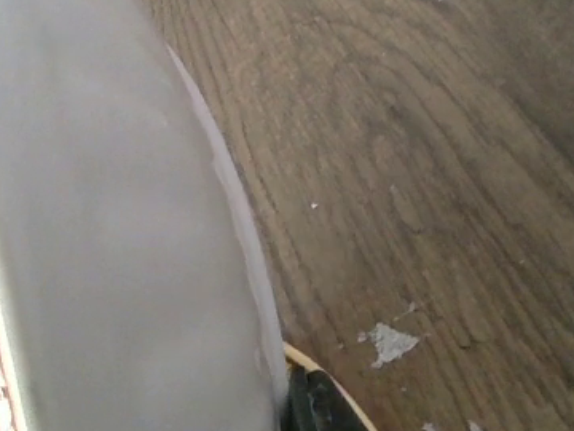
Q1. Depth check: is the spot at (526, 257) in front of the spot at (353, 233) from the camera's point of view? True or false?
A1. true

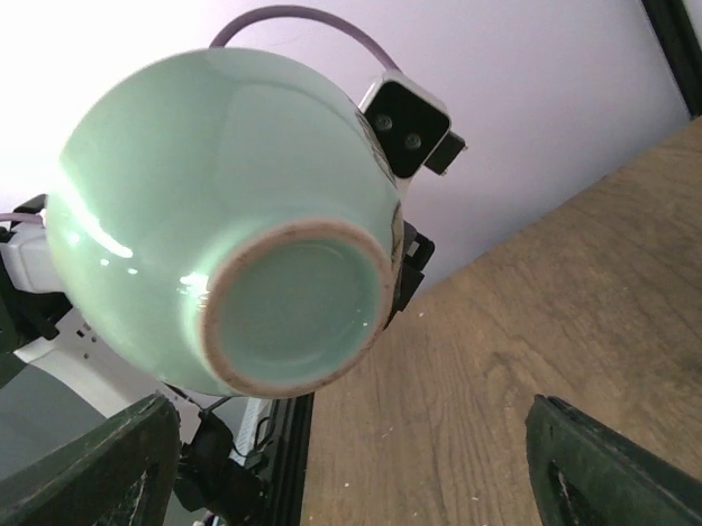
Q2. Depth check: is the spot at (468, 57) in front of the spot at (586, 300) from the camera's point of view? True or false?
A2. false

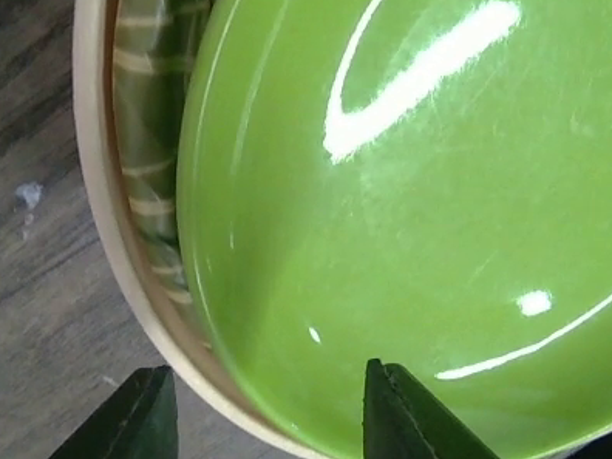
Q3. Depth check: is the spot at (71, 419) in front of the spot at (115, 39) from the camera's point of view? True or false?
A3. false

